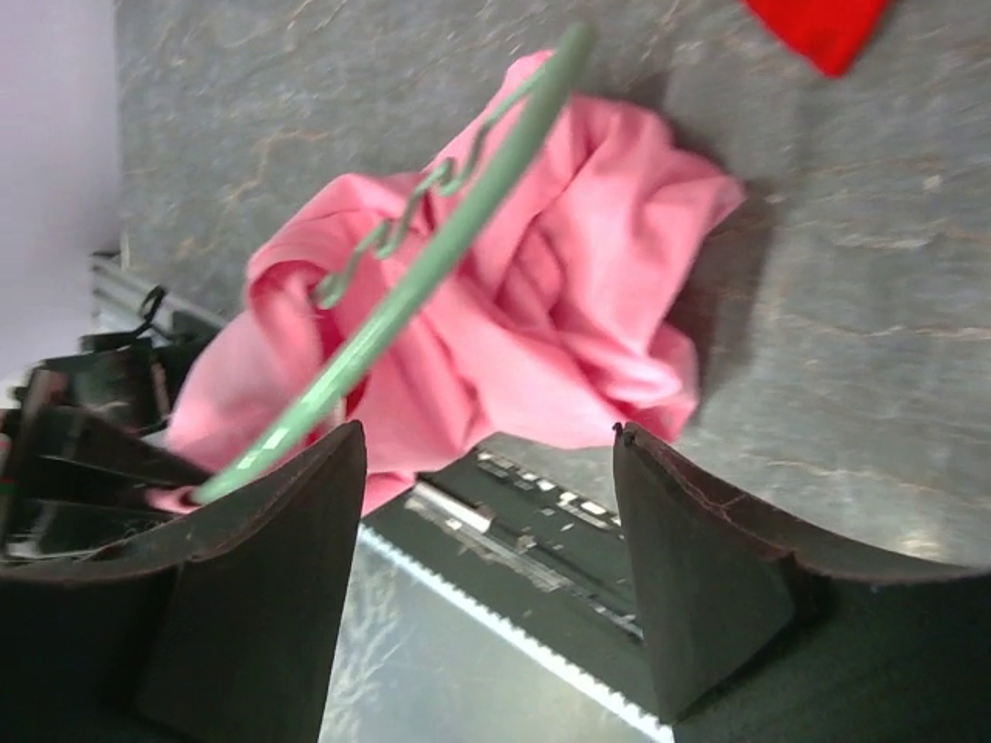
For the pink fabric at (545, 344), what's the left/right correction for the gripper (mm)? 27 millimetres to the right.
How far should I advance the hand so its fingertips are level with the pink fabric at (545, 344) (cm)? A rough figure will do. About 11 centimetres.
